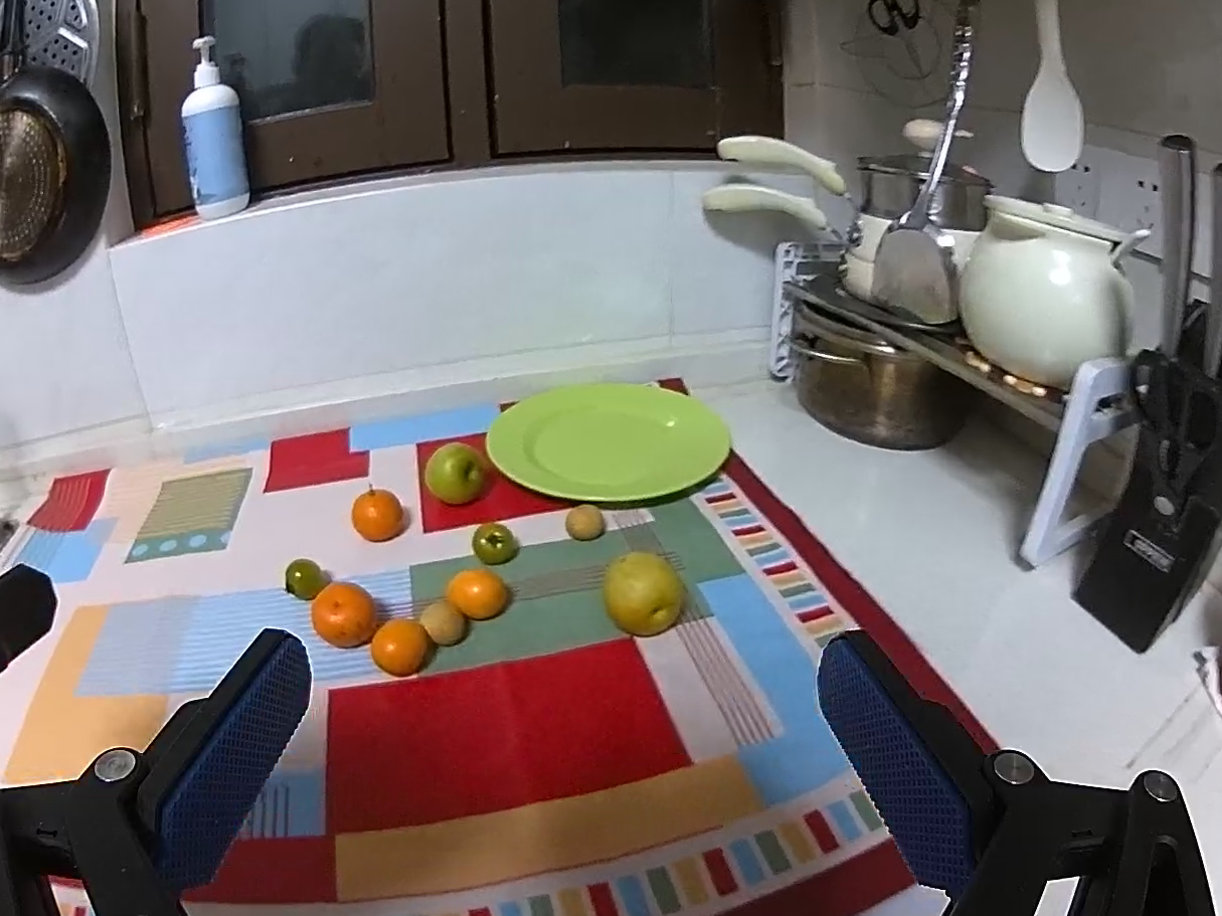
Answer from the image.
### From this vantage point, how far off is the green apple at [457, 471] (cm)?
48.4 cm

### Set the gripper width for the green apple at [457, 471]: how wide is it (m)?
0.050 m

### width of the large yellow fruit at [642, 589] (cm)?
4.6 cm

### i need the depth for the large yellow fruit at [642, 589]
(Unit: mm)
348 mm

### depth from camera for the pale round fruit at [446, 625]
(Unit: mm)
357 mm

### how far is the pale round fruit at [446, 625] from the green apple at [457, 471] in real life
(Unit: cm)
15.6 cm

